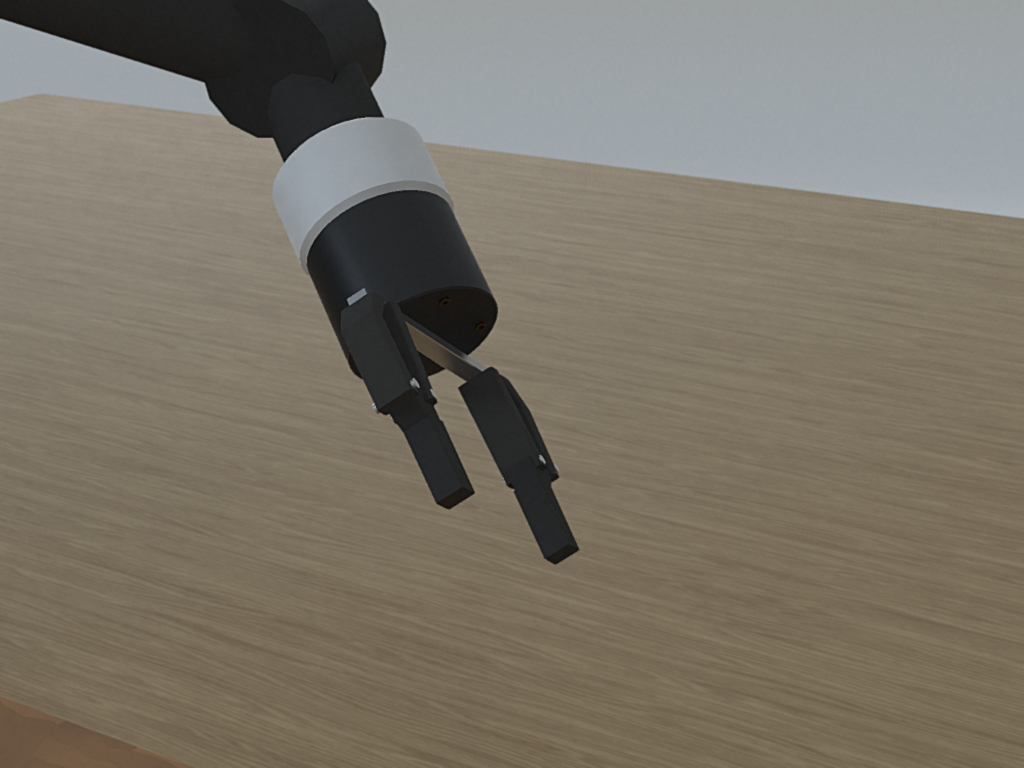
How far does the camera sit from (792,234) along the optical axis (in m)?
5.304

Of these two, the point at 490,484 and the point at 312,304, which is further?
the point at 312,304

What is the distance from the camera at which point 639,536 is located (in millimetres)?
3509

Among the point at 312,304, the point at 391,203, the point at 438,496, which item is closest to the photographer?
the point at 438,496

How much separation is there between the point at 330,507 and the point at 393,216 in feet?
9.055

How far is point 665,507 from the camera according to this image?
142.71 inches

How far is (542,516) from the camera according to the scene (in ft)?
3.123

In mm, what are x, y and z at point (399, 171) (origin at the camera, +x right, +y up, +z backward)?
(-49, 93, -955)

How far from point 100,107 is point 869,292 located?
10.736ft

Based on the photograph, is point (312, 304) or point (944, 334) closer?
point (944, 334)

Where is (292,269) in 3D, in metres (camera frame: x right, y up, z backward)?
(-0.516, 0.269, -5.150)

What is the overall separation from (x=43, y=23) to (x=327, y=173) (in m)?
0.146

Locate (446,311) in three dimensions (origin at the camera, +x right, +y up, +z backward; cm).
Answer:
(-2.8, 3.1, -94.1)

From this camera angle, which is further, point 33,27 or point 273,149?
point 273,149

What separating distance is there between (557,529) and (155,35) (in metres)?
0.286

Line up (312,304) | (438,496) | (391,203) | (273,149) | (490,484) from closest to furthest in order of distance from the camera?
(438,496), (391,203), (490,484), (312,304), (273,149)

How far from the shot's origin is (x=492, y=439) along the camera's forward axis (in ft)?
3.201

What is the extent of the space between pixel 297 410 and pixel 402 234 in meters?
3.250

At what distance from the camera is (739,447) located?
3888 millimetres

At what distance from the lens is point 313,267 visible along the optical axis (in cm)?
96.0

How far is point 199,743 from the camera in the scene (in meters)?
2.880

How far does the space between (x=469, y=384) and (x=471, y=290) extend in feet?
0.212

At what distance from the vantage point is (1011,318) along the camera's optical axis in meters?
4.579
